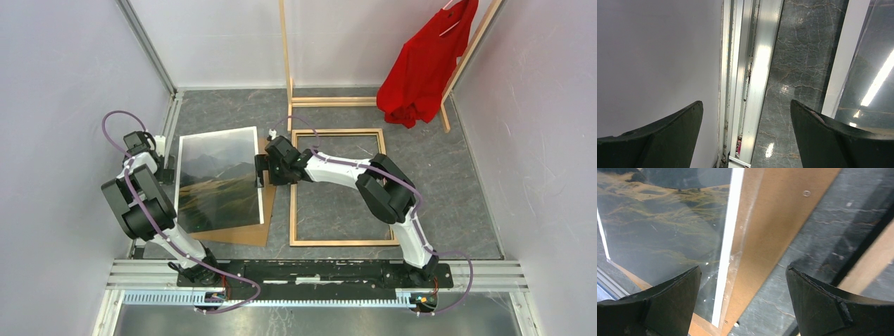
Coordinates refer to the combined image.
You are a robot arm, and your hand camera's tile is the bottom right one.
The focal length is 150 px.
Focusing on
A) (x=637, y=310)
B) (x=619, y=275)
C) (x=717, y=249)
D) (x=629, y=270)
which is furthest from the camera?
(x=619, y=275)

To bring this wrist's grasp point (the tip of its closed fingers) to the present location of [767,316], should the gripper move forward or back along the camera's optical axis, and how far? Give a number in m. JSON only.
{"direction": "forward", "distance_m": 0.034}

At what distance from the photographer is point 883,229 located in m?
0.11

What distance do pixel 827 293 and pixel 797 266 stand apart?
2.65 inches

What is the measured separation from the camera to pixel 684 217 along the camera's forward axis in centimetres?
19.1

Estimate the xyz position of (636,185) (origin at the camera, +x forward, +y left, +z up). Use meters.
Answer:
(0.211, 0.153, 0.094)

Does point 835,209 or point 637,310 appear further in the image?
point 835,209

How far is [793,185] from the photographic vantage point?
12.4 centimetres

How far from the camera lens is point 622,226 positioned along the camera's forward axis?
0.26m

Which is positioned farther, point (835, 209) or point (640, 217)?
point (640, 217)

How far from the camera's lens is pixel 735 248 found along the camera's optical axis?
17.1 cm

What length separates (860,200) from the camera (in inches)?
4.31

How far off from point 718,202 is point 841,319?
145mm

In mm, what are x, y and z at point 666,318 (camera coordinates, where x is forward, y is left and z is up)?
(84, 44, -37)

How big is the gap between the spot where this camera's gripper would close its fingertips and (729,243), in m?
0.04

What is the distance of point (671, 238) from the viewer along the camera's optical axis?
0.21 metres

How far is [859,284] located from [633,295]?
6.47 inches

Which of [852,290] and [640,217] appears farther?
[640,217]

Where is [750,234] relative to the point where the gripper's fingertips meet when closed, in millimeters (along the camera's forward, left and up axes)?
(8, -7, 36)

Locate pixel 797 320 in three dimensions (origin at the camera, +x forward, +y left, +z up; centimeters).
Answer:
(12.1, -4.2, -5.5)

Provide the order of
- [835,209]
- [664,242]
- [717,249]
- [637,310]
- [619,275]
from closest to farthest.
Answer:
[637,310] < [835,209] < [717,249] < [664,242] < [619,275]

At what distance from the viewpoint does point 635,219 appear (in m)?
0.24

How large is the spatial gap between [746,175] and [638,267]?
268mm

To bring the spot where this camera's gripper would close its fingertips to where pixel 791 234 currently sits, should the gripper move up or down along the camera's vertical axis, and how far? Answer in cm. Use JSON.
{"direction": "up", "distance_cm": 3.3}

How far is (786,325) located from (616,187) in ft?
1.03

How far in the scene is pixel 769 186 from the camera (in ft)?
0.44

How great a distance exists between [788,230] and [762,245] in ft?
0.10
